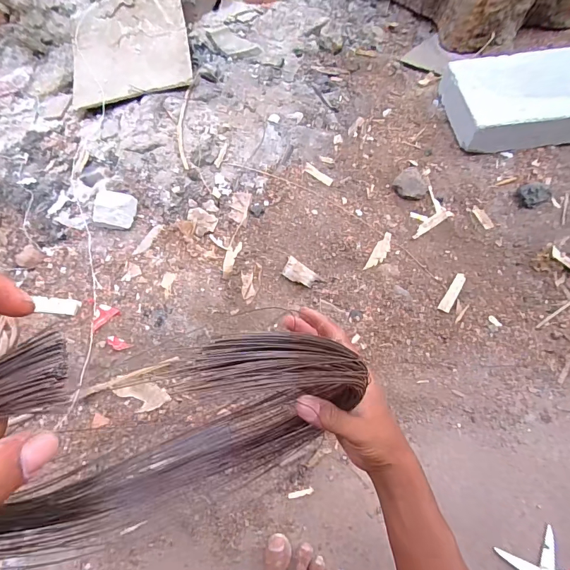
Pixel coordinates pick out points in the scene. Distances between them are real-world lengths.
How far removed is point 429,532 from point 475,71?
799 millimetres

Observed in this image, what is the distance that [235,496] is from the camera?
1.903 feet

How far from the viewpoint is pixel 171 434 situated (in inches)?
24.77

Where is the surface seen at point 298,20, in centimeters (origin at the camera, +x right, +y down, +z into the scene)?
(3.2, -64.3, 96.0)

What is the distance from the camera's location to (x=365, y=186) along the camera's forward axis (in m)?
0.770

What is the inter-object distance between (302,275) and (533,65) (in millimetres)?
609

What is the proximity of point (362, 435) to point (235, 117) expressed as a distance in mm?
715

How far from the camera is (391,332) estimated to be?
68.0 cm

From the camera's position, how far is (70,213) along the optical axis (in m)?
0.768

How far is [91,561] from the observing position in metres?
0.553

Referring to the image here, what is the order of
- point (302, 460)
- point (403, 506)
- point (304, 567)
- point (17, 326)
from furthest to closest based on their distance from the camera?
point (17, 326), point (302, 460), point (304, 567), point (403, 506)

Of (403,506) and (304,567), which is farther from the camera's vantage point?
(304,567)

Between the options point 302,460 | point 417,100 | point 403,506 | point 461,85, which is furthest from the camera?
point 417,100

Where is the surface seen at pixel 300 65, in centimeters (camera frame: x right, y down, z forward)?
(3.6, -49.3, 88.6)

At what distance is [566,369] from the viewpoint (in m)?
0.638

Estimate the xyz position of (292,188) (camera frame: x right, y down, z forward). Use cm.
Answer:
(1.4, -18.7, 76.3)

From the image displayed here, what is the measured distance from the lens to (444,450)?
23.55 inches

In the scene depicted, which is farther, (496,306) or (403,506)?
(496,306)

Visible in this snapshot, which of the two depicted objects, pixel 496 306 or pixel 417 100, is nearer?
pixel 496 306

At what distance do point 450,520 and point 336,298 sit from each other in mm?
370

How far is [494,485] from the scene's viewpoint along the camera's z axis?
1.883 ft

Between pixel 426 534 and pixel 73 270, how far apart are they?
0.677 meters

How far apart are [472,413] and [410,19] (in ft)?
2.976
